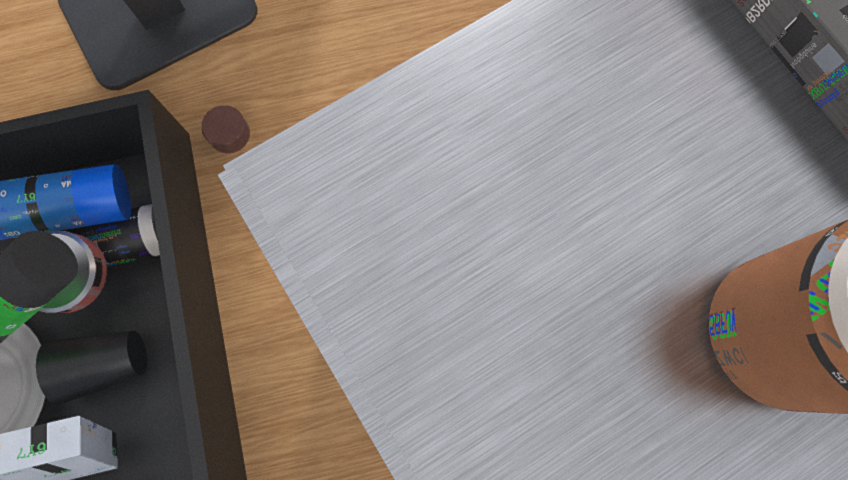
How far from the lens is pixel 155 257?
761 millimetres

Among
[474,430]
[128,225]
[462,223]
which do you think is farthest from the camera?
[128,225]

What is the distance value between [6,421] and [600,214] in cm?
67.7

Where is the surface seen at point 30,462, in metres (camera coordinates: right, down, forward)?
(-0.360, 0.203, 0.595)

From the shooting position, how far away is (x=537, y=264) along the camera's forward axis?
348 mm

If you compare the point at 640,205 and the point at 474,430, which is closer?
the point at 474,430

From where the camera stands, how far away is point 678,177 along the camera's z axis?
1.178ft

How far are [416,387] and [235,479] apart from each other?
419 millimetres

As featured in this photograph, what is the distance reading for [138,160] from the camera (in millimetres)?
789

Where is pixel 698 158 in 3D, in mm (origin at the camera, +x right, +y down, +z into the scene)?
(152, -45, 361)

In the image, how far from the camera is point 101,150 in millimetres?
758

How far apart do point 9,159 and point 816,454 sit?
797mm

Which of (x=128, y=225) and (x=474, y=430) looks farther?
(x=128, y=225)

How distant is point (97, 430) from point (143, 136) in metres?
0.298

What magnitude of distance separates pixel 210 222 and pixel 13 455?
1.005 feet

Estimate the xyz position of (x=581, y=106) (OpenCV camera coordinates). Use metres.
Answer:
(0.089, -0.076, 0.369)

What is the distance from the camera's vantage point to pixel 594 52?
0.377 m

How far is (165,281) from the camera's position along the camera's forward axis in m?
0.635

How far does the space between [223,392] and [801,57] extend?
600 mm

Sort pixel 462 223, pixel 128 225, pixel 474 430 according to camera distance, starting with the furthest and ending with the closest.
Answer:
pixel 128 225
pixel 462 223
pixel 474 430

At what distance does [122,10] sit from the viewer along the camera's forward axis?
0.828m

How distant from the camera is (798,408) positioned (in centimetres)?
30.2

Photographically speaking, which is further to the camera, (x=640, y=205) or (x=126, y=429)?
(x=126, y=429)
